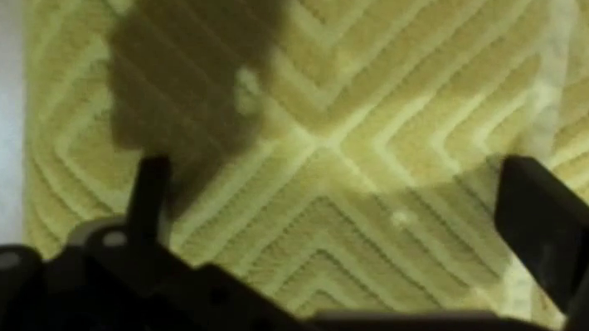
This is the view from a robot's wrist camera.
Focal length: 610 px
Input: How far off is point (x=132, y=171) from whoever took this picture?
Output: ~16 cm
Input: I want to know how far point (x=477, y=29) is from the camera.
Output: ~15 cm
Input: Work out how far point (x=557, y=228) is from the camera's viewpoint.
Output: ~14 cm
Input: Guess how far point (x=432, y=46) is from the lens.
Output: ~15 cm
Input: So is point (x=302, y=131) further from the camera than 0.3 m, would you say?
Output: no
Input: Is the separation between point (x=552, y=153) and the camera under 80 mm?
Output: no
